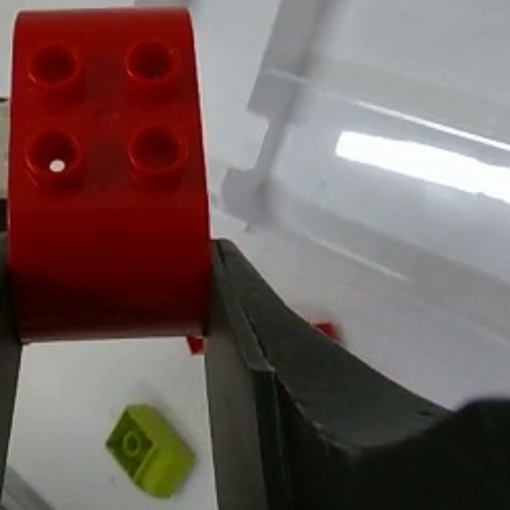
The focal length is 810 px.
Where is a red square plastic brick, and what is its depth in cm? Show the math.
Pixel: (108, 162)
Endpoints: (100, 10), (112, 336)
Size in pixels = √((112 − 100)² + (336 − 10)²) = 326 px
Real size ≈ 5.7 cm
Distance from the camera = focal length × real size / size in pixels = 810 × 5.7 / 326 = 14.2 cm
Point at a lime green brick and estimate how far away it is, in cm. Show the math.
Pixel: (153, 455)
Endpoints: (121, 421), (182, 482)
Size in pixels = √((182 − 121)² + (482 − 421)²) = 86 px
Real size ≈ 5.0 cm
Distance from the camera = focal length × real size / size in pixels = 810 × 5.0 / 86 = 47.1 cm
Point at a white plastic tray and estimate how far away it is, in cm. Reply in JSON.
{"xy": [488, 79], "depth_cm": 38.0}
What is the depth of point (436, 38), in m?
0.401
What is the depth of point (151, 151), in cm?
13.2
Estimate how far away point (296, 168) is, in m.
0.446
